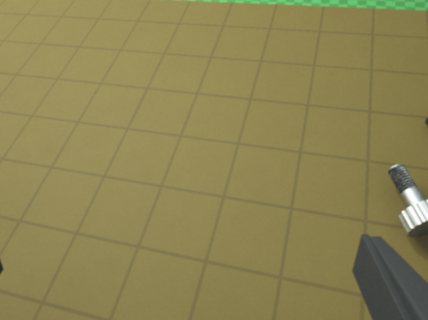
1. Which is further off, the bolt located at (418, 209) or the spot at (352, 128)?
That's the spot at (352, 128).
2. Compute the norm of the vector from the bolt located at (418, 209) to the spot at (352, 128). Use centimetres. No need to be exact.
Roughly 9 cm in a straight line.
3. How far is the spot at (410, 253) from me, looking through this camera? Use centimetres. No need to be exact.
It's roughly 24 cm from the lens.
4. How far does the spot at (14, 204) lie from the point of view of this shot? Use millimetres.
Somewhere near 302 mm.
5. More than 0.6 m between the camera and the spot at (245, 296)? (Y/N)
N
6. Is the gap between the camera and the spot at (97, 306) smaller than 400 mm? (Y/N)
Y
